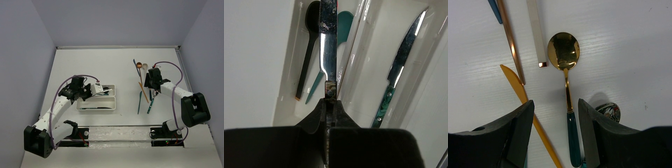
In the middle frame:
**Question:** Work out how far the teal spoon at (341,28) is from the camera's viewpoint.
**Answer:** Around 8 inches.

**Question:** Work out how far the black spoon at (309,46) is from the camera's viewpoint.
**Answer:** Around 9 inches.

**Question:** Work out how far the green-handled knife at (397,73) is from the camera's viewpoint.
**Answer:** Around 8 inches.

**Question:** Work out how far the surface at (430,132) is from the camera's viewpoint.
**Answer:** Around 9 inches.

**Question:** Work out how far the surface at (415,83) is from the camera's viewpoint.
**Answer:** Around 7 inches.

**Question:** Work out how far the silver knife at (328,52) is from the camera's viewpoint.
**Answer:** Around 5 inches.

